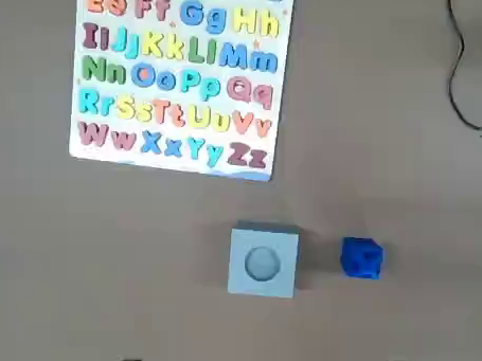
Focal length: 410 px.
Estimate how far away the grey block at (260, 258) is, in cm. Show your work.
True span: about 8.9 cm
Edge pixels: (230, 256), (296, 261)
Span in pixels = sqrt((296 - 230)^2 + (261 - 256)^2) = 66 px
Distance = focal length * true span / span in pixels = 410 * 8.9 / 66 = 55.3 cm
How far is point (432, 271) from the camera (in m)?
0.642
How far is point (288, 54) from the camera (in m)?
0.584
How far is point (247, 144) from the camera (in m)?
0.603
